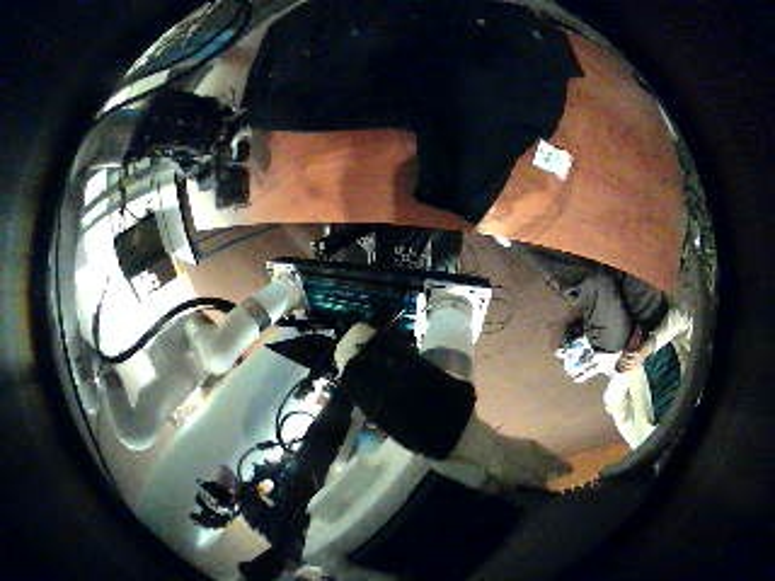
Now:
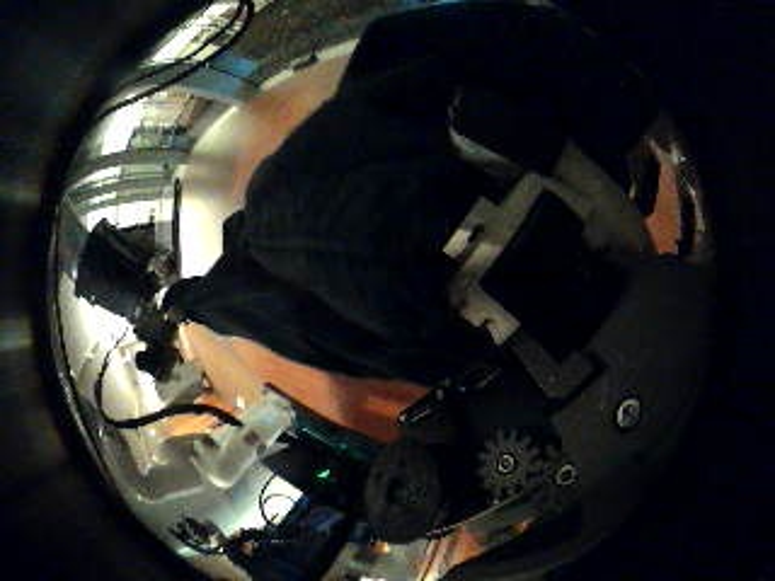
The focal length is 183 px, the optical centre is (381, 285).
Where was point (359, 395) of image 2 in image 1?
[352, 153]
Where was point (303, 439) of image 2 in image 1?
[315, 319]
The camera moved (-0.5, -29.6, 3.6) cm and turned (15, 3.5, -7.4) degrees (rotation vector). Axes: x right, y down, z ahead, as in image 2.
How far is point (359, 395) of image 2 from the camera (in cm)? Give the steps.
Match in image 1: (352, 153)
Lens distortion: too large to triangulate
Depth ≈ 24.0 cm
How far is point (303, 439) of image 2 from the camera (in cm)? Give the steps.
Match in image 1: (315, 319)
Lens distortion: too large to triangulate
Depth ≈ 46.1 cm
